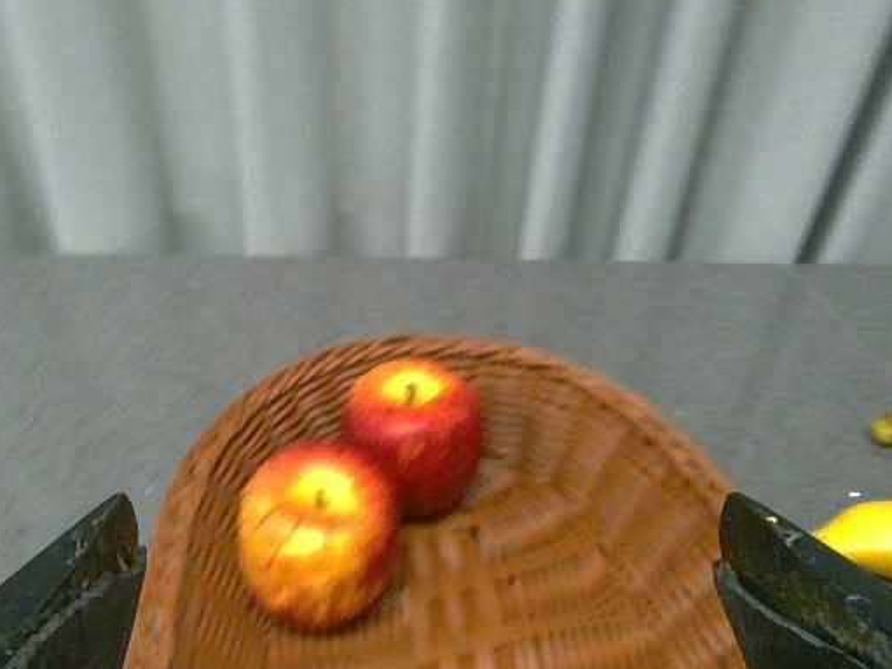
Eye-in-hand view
I need the distance between the fingertips and the back basket apple. Measure in centimetres.
Approximately 20.7cm
